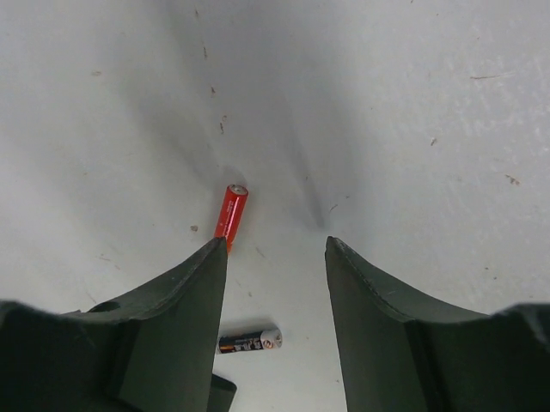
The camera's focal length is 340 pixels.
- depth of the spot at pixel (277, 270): 17.3cm.
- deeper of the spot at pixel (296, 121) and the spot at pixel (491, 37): The spot at pixel (296, 121).
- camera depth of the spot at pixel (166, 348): 7.0cm.
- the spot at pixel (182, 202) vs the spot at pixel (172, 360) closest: The spot at pixel (172, 360).
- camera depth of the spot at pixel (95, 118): 16.5cm.
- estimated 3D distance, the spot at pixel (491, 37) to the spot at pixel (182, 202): 14.5cm.
